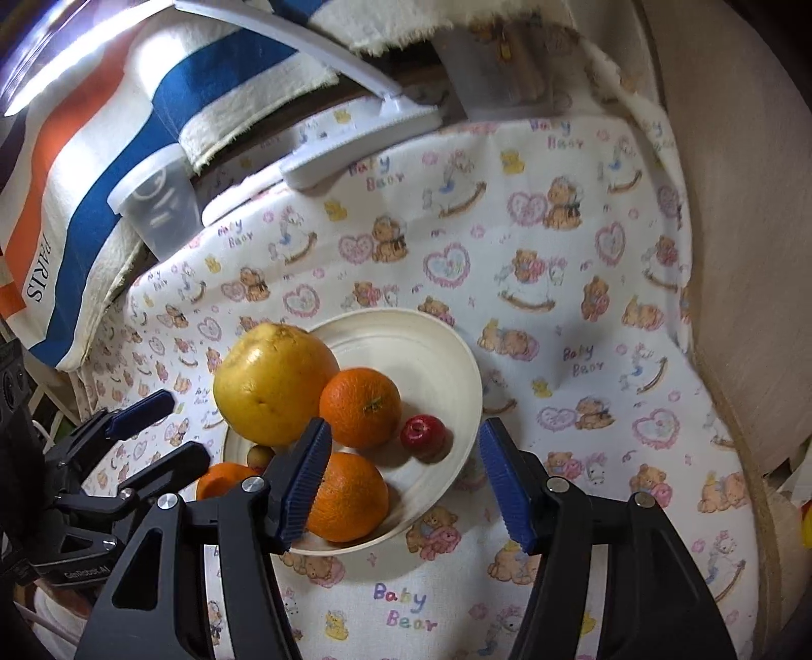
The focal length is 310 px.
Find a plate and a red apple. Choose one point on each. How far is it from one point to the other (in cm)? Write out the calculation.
Plate: at (432, 367), depth ≈ 22.1 cm
Red apple: at (421, 436), depth ≈ 16.8 cm
Difference across the image ≈ 3.6 cm
Depth difference = 22.1 - 16.8 = 5.3 cm
Total distance = √(difference across the image² + depth difference²) = √(3.6² + 5.3²) = 6.4 cm
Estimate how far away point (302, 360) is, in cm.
18.5
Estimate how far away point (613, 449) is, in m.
0.149
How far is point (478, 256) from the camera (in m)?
0.217
